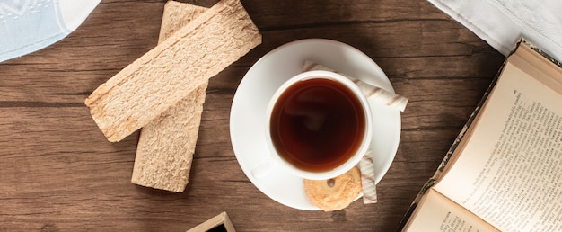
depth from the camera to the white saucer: 731 millimeters.
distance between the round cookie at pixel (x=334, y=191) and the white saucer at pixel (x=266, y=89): 108 millimeters.
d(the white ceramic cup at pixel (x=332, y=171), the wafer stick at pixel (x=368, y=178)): 36 millimeters.
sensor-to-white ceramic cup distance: 701 millimeters.
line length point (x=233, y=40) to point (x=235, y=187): 138 millimeters.
